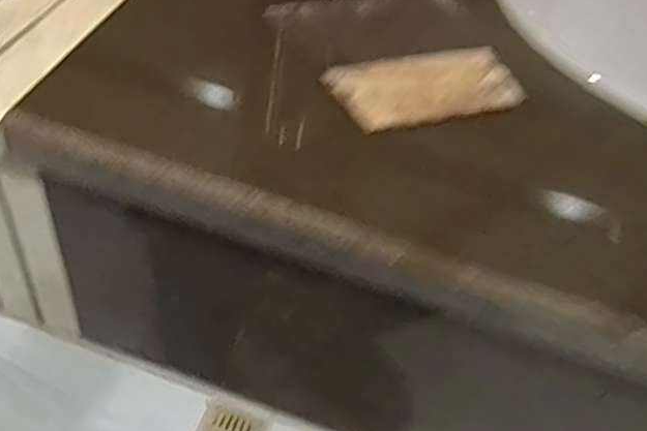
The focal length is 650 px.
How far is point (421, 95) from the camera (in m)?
0.307
